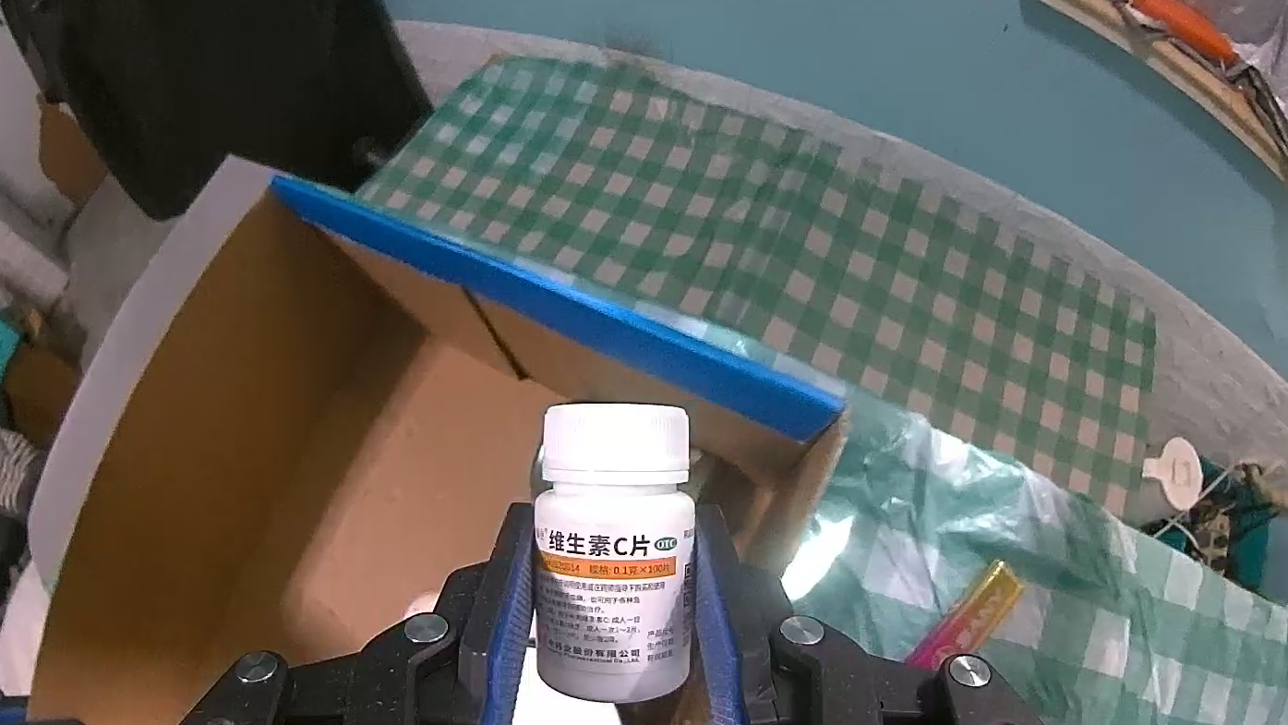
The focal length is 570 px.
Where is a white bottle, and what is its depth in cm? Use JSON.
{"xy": [613, 592], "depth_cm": 10.0}
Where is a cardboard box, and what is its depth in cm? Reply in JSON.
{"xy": [305, 421], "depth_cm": 25.7}
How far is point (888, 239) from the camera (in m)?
0.63
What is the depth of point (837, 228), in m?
0.64
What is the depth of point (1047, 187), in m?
0.53
